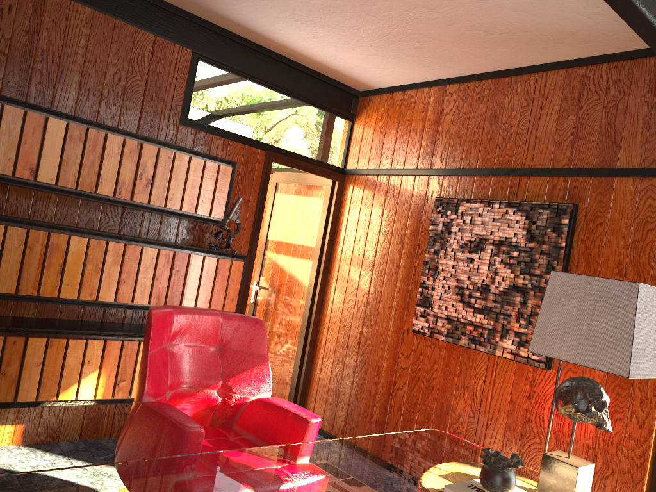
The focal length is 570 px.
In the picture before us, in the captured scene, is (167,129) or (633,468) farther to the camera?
(167,129)

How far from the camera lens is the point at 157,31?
3.30 m

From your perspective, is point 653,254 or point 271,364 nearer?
point 653,254

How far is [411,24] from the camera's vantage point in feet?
9.89

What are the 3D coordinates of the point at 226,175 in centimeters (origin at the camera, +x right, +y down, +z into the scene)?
(-60, -42, 334)

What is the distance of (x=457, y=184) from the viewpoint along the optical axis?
3.57 metres

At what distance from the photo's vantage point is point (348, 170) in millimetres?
4323

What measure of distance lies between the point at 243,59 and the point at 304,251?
1.52 m

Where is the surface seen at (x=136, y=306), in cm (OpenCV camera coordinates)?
(-104, 33, 309)

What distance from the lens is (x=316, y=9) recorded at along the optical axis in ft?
9.98

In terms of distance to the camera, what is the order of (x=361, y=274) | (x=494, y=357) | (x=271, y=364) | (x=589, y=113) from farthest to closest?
(x=271, y=364) > (x=361, y=274) > (x=494, y=357) > (x=589, y=113)

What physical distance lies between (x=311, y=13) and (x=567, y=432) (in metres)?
2.57

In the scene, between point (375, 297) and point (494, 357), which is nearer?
point (494, 357)

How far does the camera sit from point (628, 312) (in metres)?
1.65

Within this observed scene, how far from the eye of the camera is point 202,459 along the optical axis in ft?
5.43

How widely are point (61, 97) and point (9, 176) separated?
0.60 metres

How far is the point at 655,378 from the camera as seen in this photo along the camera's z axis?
259 cm

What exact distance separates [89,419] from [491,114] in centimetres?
298

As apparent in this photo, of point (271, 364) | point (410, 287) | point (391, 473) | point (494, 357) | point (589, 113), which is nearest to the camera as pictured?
point (391, 473)

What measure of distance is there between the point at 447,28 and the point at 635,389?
6.60 ft

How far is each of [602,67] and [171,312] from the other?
2.50m

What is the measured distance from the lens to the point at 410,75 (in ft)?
12.5

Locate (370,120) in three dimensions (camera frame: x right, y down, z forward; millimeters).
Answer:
(318, -940, 4244)
